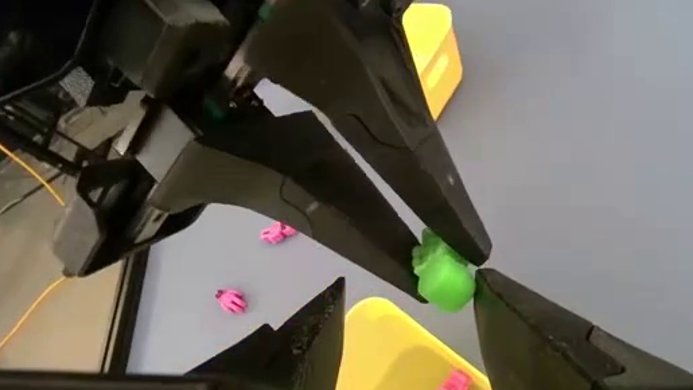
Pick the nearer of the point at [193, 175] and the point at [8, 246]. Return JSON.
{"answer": "point at [193, 175]"}
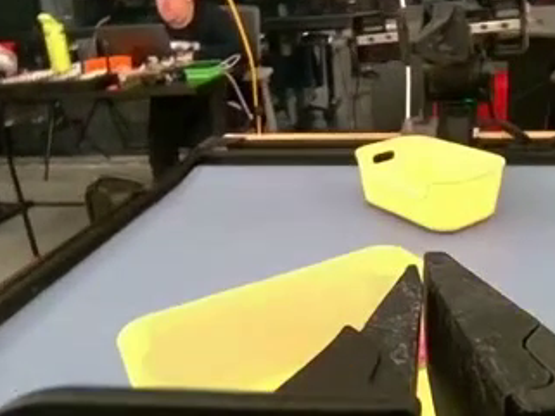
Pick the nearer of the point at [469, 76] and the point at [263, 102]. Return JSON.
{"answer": "point at [469, 76]"}
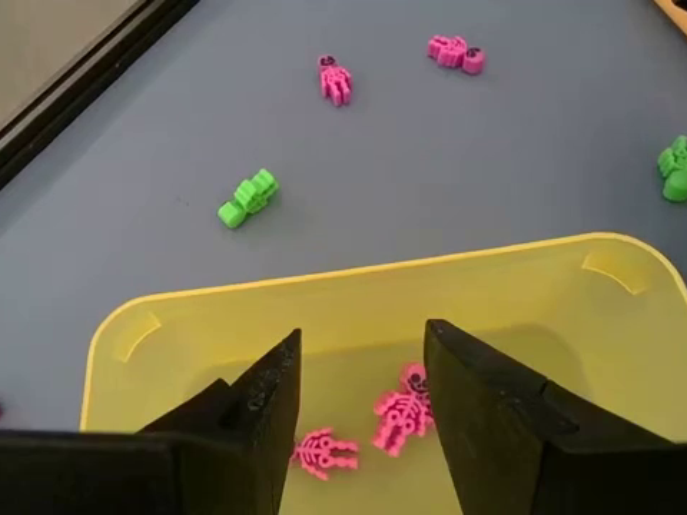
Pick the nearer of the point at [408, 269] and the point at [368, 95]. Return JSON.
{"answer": "point at [408, 269]"}
